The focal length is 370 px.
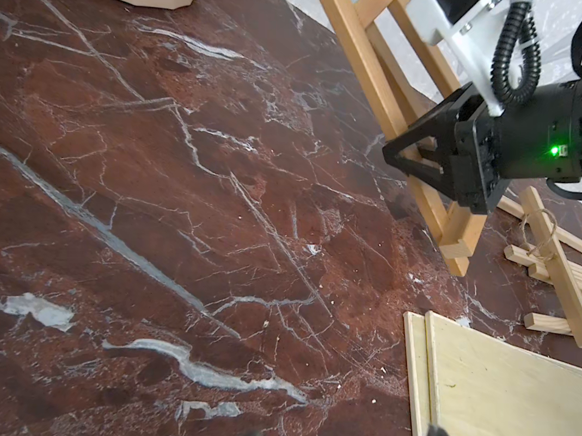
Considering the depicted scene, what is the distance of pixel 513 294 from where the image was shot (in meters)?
0.41

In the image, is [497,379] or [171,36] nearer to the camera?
[497,379]

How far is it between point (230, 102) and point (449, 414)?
1.057ft

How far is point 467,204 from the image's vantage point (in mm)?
246

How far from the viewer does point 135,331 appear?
0.23 metres

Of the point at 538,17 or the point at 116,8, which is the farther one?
the point at 538,17

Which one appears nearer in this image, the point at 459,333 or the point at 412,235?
the point at 459,333

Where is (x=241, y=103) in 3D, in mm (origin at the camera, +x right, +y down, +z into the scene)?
(-45, -104, 374)

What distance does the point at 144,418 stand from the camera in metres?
0.21

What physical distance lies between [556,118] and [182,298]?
256 millimetres

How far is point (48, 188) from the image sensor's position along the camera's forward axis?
255 mm

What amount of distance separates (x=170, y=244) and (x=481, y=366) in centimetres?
27.7

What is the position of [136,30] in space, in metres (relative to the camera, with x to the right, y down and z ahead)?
(-0.135, -0.157, 0.366)

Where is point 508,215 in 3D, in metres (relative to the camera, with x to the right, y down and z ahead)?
(0.319, -0.004, 0.496)

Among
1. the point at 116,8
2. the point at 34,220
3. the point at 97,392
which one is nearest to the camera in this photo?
the point at 97,392

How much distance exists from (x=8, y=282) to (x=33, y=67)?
158 millimetres

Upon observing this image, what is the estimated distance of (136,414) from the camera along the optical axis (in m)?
0.21

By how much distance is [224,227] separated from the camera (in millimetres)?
291

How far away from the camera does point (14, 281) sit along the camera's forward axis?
0.22 meters

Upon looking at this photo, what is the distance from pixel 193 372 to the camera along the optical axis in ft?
0.74

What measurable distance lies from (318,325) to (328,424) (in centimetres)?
6.6

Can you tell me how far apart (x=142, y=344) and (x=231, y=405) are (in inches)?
2.47

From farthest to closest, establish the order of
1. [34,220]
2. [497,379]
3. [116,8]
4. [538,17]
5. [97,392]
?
[538,17] > [116,8] > [497,379] > [34,220] > [97,392]
